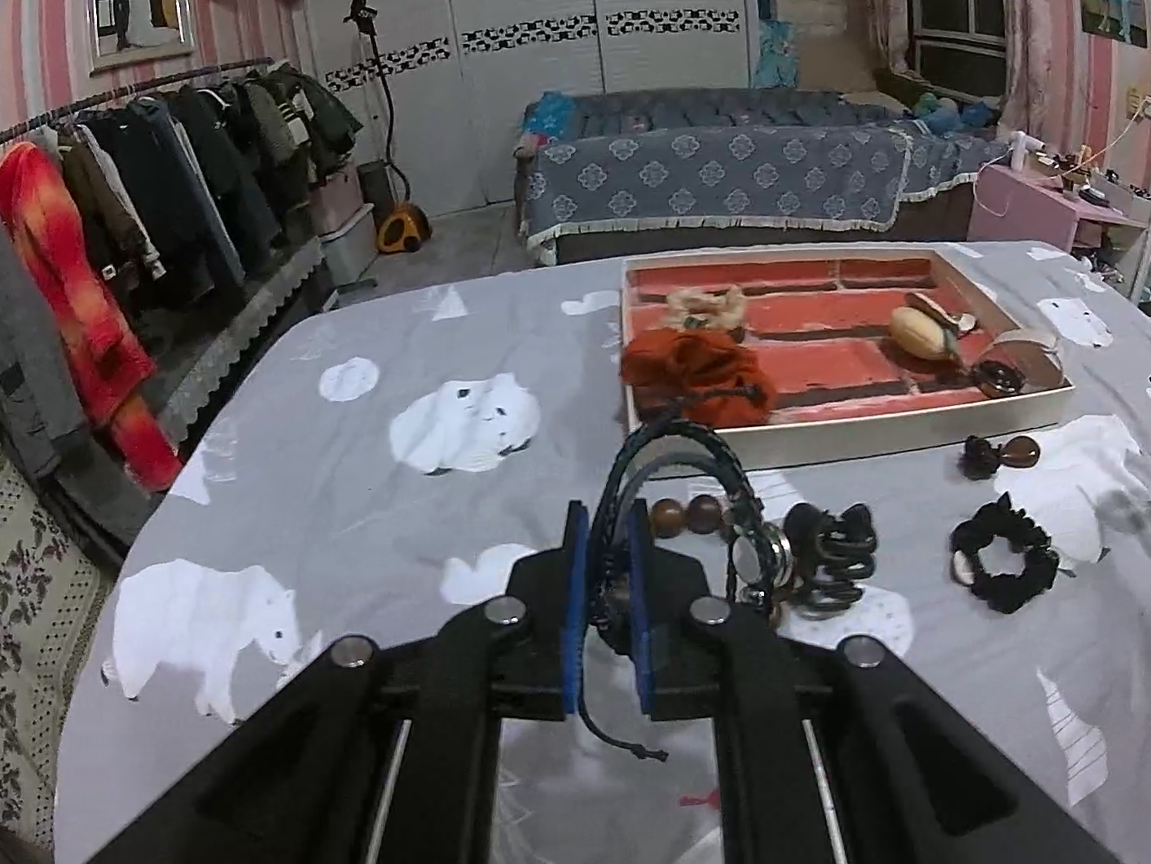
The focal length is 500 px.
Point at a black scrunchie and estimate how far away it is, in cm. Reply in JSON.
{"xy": [1008, 592], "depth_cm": 17.2}
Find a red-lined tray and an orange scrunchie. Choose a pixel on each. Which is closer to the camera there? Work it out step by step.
Red-lined tray: pixel (854, 397), depth ~ 31.7 cm
Orange scrunchie: pixel (664, 364), depth ~ 28.4 cm
Depths: 28.4 < 31.7
Closer to the camera: orange scrunchie
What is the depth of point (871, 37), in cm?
255.0
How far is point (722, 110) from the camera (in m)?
2.62
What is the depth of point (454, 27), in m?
2.54
